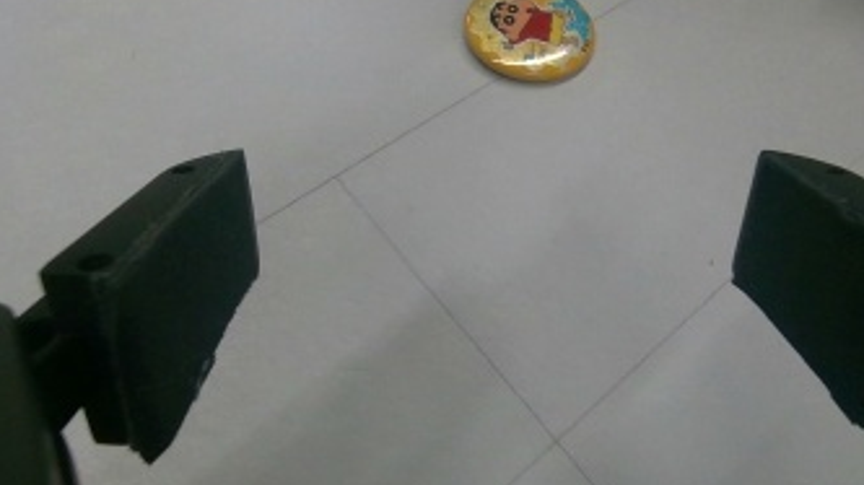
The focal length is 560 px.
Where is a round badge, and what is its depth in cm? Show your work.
Position in the image: (528, 24)
Endpoints: (465, 31), (592, 31)
Size in the image = 592 - 465 = 127 px
Physical size ≈ 4.2 cm
Depth = focal length * physical size / size in the image = 560 * 4.2 / 127 = 18.5 cm
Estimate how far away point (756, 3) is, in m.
0.201
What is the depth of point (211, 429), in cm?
12.7
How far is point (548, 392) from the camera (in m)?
0.134
